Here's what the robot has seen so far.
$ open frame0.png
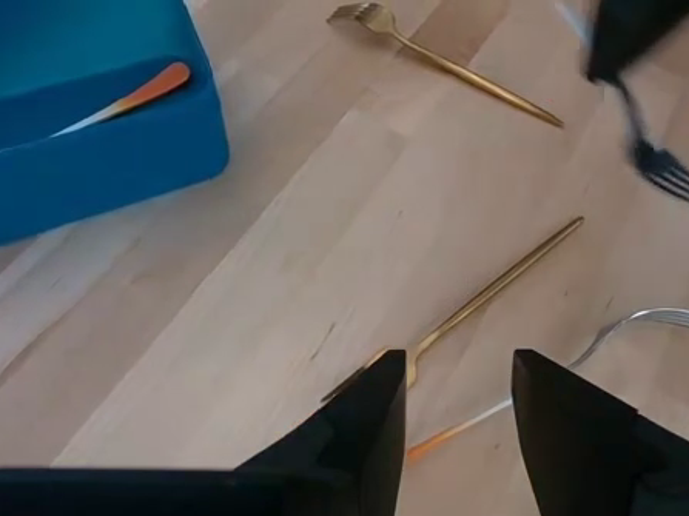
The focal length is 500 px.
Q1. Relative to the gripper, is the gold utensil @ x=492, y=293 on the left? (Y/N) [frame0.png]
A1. N

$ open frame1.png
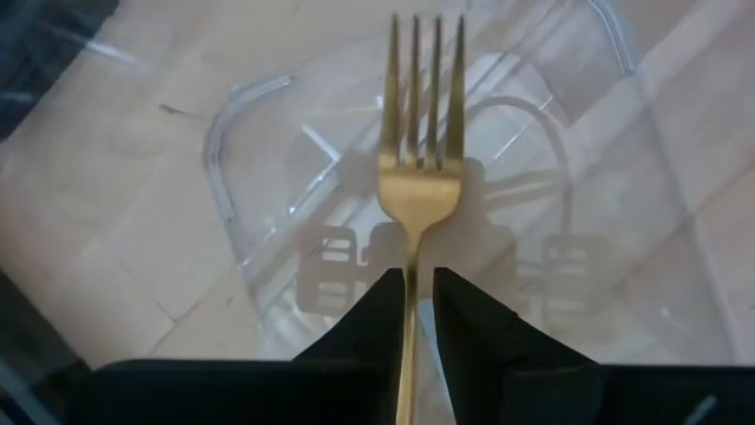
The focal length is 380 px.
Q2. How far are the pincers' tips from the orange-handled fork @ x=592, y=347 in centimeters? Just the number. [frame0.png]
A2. 18.1

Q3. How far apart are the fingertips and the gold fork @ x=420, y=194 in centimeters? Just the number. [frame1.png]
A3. 2.7

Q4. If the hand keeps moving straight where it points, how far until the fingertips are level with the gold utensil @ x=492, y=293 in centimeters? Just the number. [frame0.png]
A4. 16.1

